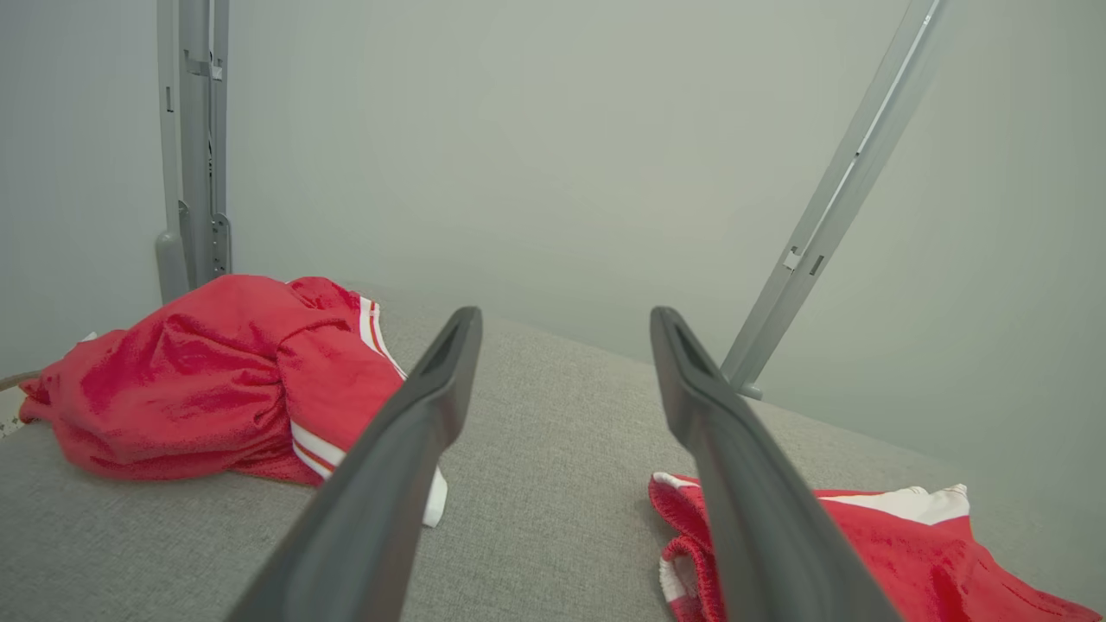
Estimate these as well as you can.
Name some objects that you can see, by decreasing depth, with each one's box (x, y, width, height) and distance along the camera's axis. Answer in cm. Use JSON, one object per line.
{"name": "red towel", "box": [649, 473, 453, 149], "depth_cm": 25.5}
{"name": "red towel", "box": [20, 276, 385, 209], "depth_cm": 22.3}

